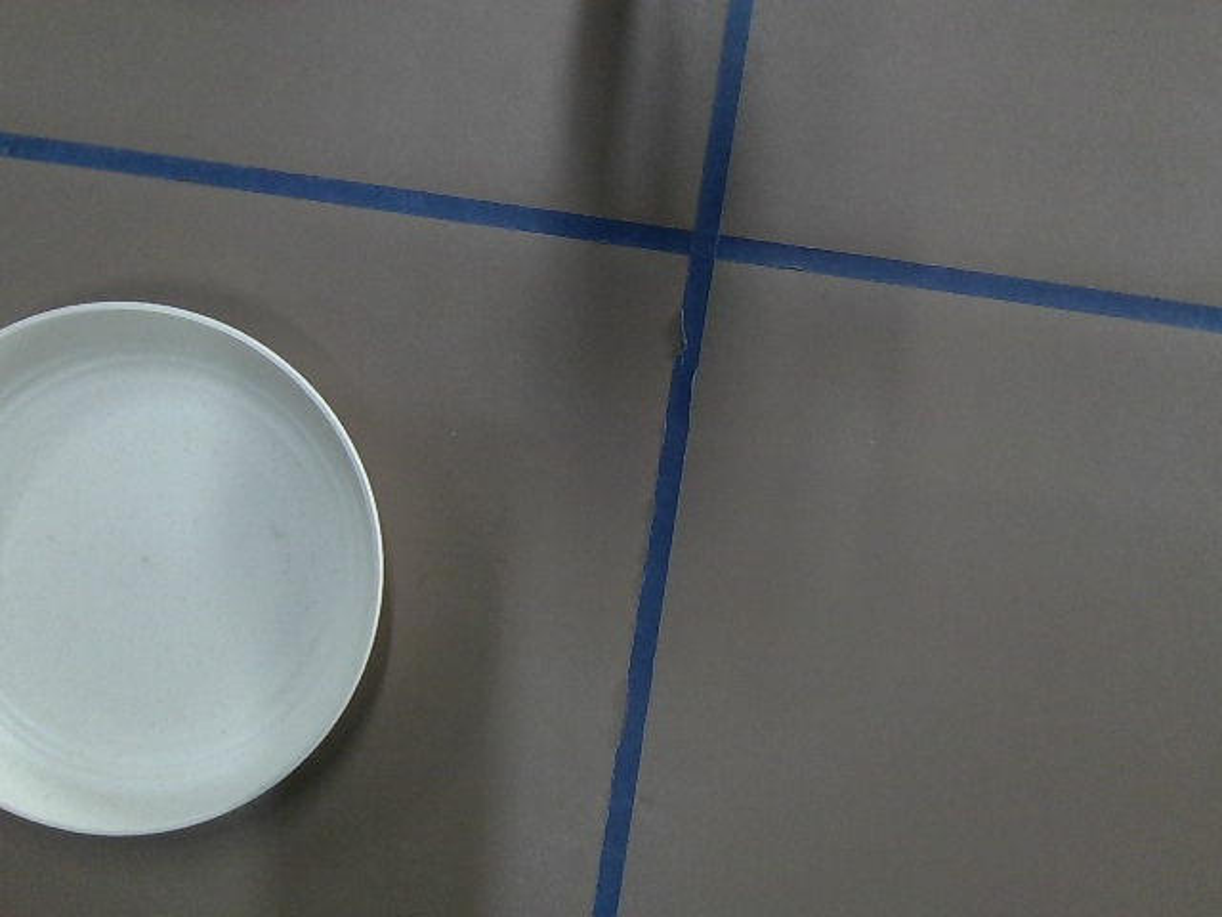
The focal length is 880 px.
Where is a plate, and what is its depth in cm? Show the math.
Location: (193, 539)
Endpoints: (190, 314), (190, 824)
Apparent span = 824 - 314 = 510 px
Actual span ≈ 19.7 cm
Depth = focal length × actual span / apparent span = 880 × 19.7 / 510 = 34.0 cm
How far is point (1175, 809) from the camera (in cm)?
35.6
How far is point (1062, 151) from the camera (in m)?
0.35
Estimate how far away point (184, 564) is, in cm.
35.5
